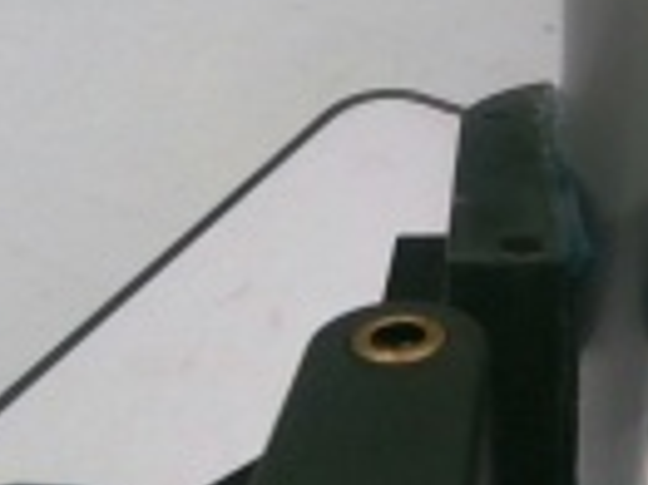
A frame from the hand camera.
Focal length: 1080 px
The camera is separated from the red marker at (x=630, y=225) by 9.3cm.
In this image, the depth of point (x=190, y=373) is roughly 23.6cm.
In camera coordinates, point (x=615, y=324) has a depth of 10.1cm.
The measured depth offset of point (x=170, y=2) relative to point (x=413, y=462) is 29.0cm.
